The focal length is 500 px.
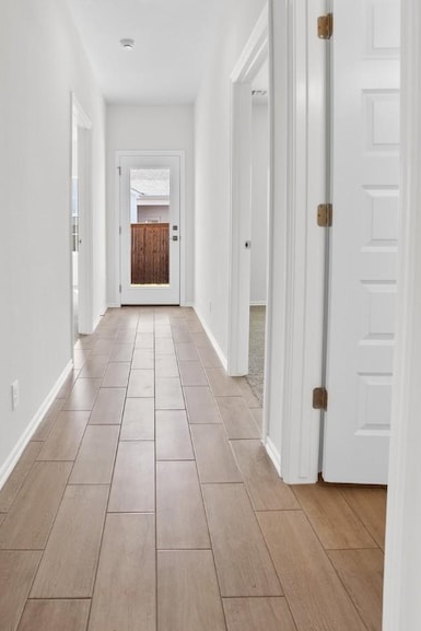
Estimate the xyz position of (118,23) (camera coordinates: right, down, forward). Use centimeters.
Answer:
(-73, -234, 369)

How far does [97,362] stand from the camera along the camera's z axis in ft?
12.9

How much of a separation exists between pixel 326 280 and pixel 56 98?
2.10 metres

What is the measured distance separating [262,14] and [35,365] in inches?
82.3

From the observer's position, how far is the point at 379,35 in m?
1.87

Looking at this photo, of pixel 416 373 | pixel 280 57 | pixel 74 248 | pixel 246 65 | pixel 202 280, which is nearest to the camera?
pixel 416 373

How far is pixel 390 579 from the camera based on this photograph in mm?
1299

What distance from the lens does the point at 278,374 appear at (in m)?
2.31

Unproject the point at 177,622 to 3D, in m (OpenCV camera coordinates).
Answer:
(-0.10, 0.81, 1.47)

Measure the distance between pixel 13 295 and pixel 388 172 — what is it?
1643 millimetres

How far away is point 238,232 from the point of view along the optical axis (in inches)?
137

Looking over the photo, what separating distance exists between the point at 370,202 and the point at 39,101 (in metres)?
1.80

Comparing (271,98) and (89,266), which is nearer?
(271,98)

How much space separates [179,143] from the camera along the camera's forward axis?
246 inches

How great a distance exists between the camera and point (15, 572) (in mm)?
1613

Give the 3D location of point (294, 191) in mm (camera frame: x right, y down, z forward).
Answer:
(331, -497, 1987)

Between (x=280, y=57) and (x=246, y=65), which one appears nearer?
(x=280, y=57)

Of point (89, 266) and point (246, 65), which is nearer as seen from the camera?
point (246, 65)

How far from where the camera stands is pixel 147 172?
247 inches

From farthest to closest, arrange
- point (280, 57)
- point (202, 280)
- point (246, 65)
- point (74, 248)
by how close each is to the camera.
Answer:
point (202, 280)
point (74, 248)
point (246, 65)
point (280, 57)

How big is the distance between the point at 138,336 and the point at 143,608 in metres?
3.44

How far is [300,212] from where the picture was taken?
1.99 metres

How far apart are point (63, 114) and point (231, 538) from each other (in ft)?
8.99
